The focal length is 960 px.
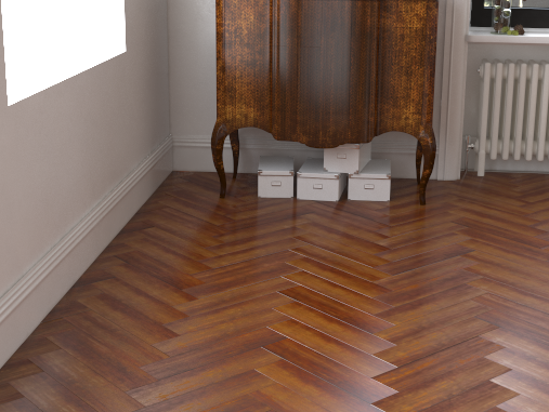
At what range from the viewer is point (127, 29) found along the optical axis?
195 inches

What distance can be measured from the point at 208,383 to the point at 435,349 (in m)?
0.86

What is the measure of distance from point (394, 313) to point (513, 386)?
2.40 feet

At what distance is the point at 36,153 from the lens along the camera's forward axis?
3.69 m

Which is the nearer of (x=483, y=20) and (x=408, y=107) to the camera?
(x=408, y=107)

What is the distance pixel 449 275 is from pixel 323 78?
4.75 ft

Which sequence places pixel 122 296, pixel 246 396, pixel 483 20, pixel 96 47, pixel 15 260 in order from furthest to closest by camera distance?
pixel 483 20 > pixel 96 47 > pixel 122 296 > pixel 15 260 > pixel 246 396

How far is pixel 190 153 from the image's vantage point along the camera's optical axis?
6115 mm

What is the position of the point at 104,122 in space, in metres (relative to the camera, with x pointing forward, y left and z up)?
(4.61, 0.81, 0.40)

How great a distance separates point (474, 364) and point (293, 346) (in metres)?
0.66

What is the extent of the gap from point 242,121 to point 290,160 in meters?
0.52

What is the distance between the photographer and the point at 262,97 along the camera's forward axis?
5325mm

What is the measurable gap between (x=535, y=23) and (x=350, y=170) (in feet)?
5.21

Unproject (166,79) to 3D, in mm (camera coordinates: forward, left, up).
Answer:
(5939, 667, 782)

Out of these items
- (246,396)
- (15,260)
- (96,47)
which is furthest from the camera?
(96,47)

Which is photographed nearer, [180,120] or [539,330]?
[539,330]

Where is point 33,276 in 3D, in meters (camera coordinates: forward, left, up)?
(3.67, 0.91, -0.27)

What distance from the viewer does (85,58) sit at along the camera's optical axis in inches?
183

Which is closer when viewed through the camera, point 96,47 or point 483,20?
point 96,47

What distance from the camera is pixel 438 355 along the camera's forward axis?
3490 millimetres

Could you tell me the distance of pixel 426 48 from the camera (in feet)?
16.9

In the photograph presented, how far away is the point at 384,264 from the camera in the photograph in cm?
444

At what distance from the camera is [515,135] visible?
6.00 meters
